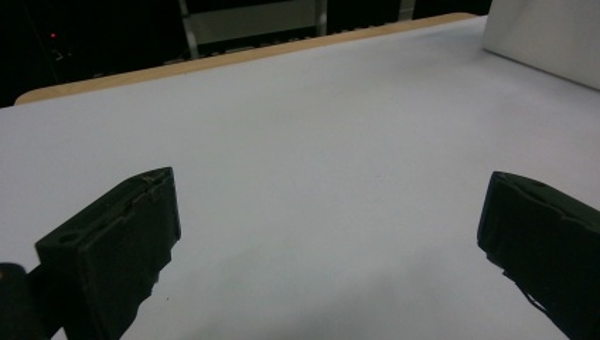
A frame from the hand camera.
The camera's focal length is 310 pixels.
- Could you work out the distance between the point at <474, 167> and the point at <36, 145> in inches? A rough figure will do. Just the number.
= 15
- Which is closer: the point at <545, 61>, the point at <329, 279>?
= point at <329, 279>
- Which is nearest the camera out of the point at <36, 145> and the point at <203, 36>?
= point at <36, 145>
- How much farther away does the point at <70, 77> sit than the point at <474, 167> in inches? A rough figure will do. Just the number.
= 47
